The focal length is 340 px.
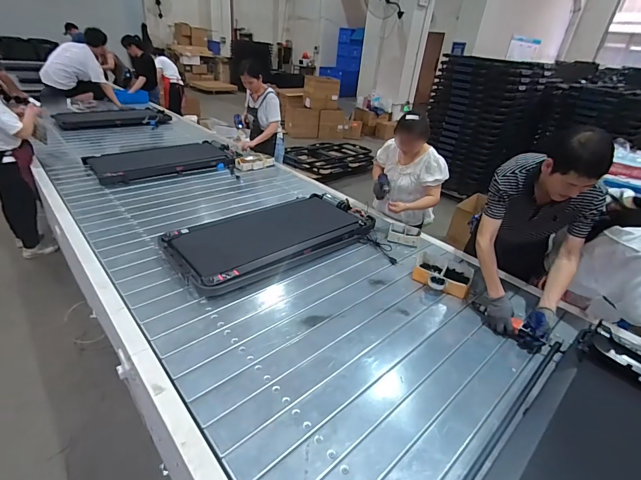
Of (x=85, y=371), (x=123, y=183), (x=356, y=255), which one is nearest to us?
(x=356, y=255)

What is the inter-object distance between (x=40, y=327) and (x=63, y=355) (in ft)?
0.741

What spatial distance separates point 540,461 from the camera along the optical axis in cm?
93.5

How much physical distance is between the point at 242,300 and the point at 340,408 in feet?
2.024

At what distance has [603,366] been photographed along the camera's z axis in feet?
3.958

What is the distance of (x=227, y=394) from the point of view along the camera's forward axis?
1054 millimetres

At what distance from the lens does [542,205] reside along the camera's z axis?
1.455 m

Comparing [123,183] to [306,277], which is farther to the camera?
[123,183]

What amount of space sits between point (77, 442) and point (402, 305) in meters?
1.664

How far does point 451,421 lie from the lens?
3.480 ft

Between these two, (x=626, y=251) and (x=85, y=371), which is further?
(x=85, y=371)

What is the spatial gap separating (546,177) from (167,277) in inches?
64.95

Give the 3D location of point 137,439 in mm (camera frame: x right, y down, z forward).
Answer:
(-832, 909, 1560)

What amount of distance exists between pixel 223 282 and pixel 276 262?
0.281 metres

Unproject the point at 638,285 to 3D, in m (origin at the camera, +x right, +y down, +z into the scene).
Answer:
(1.192, 0.169, 1.285)

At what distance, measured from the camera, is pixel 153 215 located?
207.3 centimetres

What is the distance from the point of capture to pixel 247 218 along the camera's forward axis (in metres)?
1.925

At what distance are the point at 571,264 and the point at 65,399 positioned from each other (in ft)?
9.007

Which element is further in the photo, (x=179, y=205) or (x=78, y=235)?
(x=179, y=205)

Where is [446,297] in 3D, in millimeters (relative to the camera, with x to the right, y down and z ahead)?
(582, 264, 1576)

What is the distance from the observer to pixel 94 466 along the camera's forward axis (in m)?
1.505

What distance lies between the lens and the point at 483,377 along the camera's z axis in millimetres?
1225

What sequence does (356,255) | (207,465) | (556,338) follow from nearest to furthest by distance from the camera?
(207,465)
(556,338)
(356,255)
